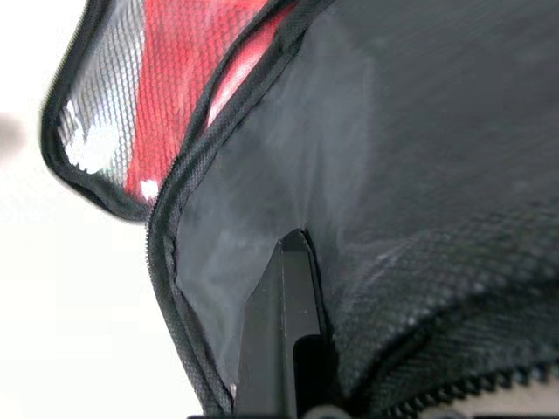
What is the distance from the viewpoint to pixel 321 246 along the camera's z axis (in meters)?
0.09

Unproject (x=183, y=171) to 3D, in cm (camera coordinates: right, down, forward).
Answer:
(-3.7, -1.5, 13.9)

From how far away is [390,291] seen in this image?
0.07 metres

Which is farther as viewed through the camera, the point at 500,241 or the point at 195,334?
the point at 195,334

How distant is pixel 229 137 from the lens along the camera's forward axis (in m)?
0.13

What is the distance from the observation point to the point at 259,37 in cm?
13.0

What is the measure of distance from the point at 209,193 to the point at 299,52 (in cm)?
6.1

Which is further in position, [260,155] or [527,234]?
[260,155]

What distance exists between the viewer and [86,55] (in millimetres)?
176

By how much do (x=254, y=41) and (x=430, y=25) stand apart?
0.06 m

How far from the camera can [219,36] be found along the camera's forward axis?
0.446ft

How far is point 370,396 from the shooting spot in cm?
6.5

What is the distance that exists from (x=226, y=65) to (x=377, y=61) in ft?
0.20

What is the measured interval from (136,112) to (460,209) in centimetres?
14.6

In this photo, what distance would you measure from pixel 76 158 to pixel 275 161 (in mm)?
131

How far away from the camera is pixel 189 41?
0.471 ft

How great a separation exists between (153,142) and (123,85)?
0.04 m

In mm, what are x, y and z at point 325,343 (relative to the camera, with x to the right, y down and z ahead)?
(10, 26, 67)

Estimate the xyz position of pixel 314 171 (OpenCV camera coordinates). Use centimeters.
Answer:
(1.2, -1.1, 10.5)

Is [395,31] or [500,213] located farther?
[395,31]

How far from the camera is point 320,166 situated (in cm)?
10.4
